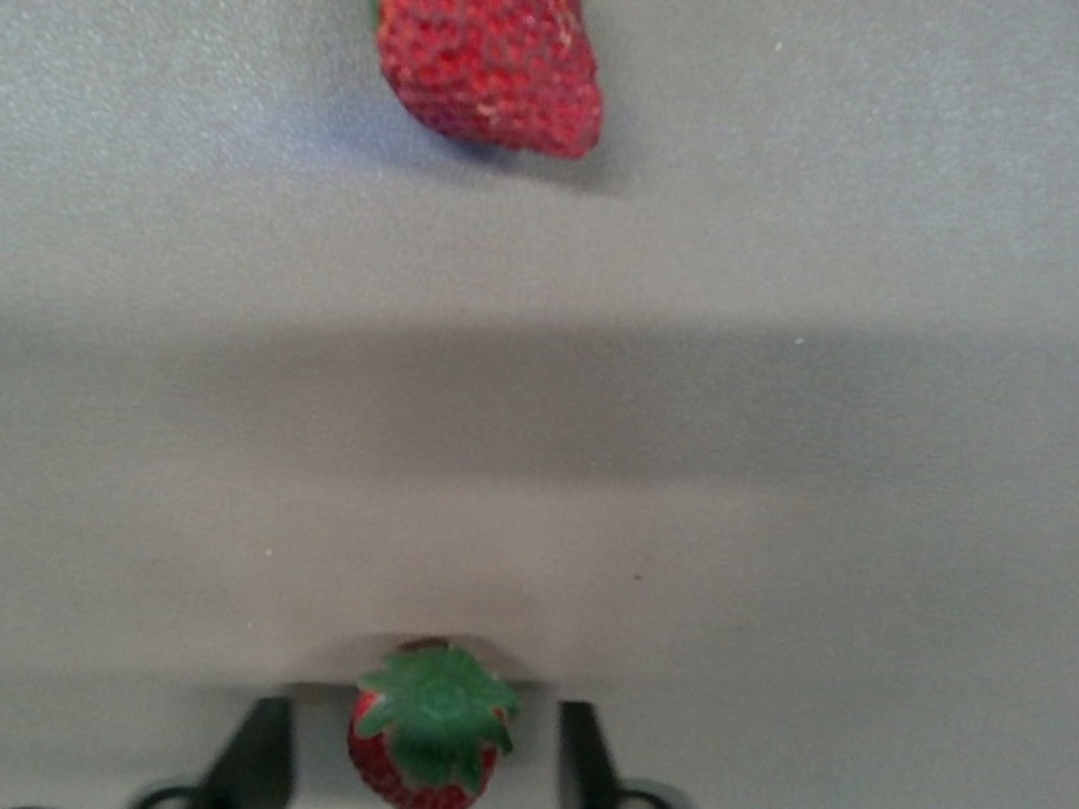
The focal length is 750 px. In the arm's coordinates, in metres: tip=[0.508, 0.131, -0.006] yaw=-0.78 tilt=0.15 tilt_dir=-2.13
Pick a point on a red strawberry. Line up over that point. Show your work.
Red strawberry: at (495, 72)
Spot straight below the gripper: (430, 738)
Error right in the image ~ 0.013 m
Error up in the image ~ 0.127 m
Image right, in the arm's axes = (cos(yaw), sin(yaw)) = (cos(-0.78), sin(-0.78)) = (0.711, -0.703)
Image up, in the arm's axes = (-sin(yaw), cos(yaw)) = (0.703, 0.711)
Move = error right * image right + error up * image up = 0.013 * (0.711, -0.703) + 0.127 * (0.703, 0.711) = (0.099, 0.081) m
Goal = tip + move = (0.508, 0.131) + (0.099, 0.081) = (0.607, 0.212) m
Distance to move = sqrt(0.099**2 + 0.081**2) = 0.128 m
Already lined up (within 0.02 m)? 0.128 >= 0.02, so no
